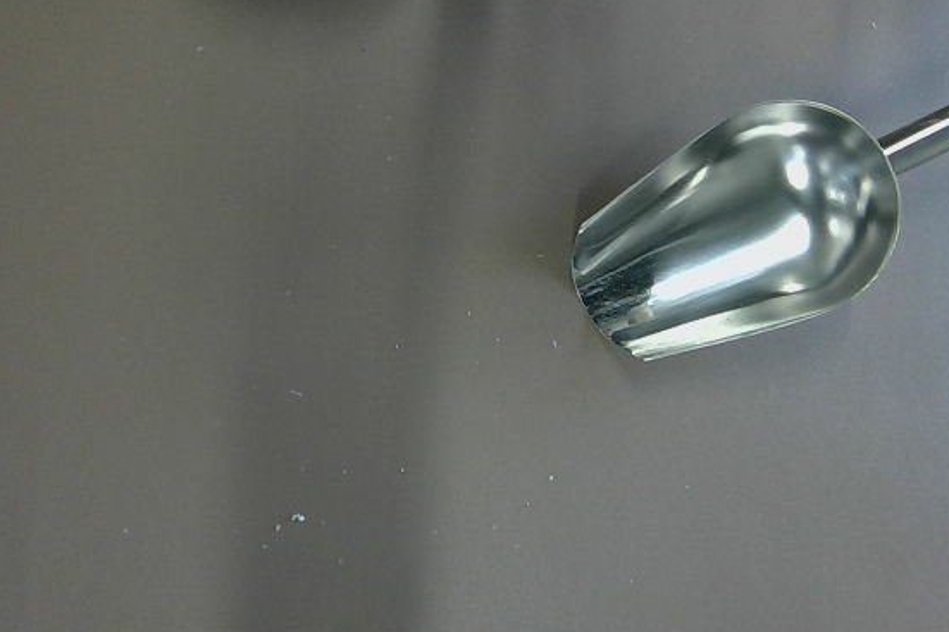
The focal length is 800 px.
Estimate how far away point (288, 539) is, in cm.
36.8
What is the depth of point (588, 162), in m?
0.39
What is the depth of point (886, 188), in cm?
35.5
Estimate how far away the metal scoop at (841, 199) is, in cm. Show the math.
Physical size ≈ 8.6 cm
Edges: (792, 101), (877, 272)
Apparent size = √((877 − 792)² + (272 − 101)²) = 191 px
Distance = focal length × physical size ÷ apparent size = 800 × 8.6 ÷ 191 = 36.0 cm
